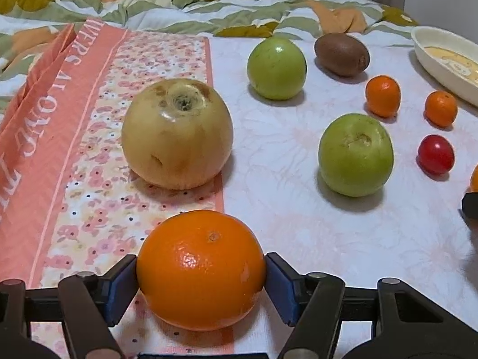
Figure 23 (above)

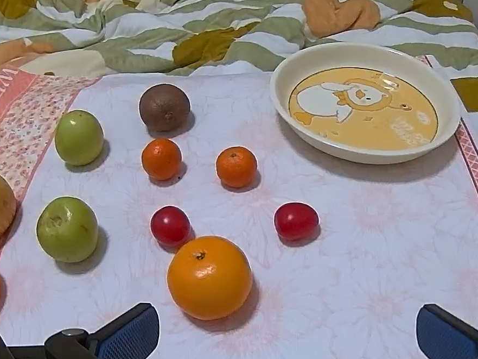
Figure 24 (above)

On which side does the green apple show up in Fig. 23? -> right
